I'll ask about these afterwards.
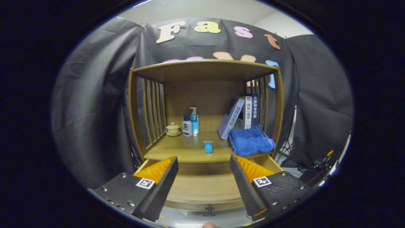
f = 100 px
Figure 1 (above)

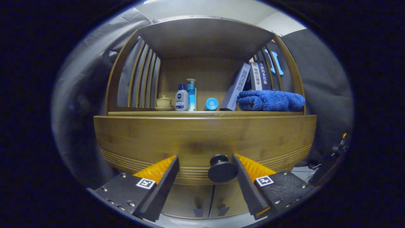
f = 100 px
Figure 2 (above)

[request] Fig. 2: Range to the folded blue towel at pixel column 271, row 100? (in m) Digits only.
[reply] 0.191
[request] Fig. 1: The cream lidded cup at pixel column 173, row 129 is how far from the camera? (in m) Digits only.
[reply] 0.570
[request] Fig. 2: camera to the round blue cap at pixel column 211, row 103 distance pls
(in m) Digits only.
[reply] 0.249
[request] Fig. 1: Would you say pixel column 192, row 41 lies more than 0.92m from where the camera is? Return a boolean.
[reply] False
